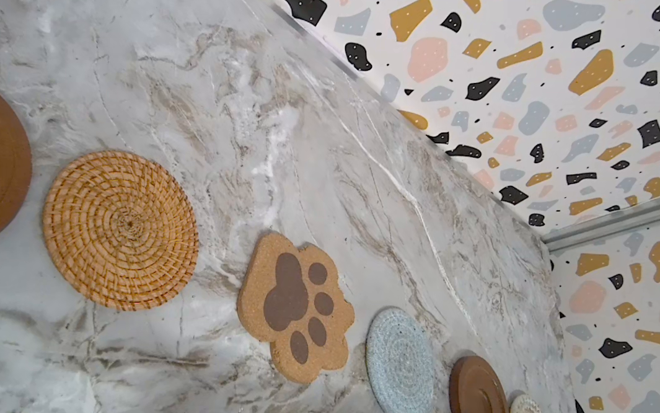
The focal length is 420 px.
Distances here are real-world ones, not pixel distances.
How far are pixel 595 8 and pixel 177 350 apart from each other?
56.7 cm

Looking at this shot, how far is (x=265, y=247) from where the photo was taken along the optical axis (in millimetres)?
347

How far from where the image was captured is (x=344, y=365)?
376 mm

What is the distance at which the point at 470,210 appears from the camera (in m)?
0.673

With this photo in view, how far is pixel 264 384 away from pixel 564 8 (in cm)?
51.4

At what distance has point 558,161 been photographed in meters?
0.747

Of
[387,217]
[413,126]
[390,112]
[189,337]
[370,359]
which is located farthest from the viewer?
[413,126]

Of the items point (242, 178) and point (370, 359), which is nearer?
point (242, 178)

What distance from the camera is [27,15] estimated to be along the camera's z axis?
0.271 meters

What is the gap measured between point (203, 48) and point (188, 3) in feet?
0.145

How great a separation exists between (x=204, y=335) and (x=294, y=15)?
40.2 centimetres

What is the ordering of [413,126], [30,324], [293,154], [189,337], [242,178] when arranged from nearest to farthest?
1. [30,324]
2. [189,337]
3. [242,178]
4. [293,154]
5. [413,126]

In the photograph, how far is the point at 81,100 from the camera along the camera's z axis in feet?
0.915

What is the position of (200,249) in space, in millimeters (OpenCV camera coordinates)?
(-101, 32, 308)

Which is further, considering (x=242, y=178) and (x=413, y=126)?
(x=413, y=126)

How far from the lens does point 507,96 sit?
25.45 inches

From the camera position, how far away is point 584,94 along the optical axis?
0.645m

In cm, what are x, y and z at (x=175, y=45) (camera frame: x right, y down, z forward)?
(-13.7, -13.0, 36.1)

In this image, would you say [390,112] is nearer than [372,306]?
No

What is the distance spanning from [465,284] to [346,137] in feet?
0.813

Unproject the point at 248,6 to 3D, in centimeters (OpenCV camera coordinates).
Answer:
(-9.0, -19.4, 45.2)

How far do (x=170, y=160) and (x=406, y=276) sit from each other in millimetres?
298

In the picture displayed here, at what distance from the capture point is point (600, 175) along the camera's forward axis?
30.37 inches
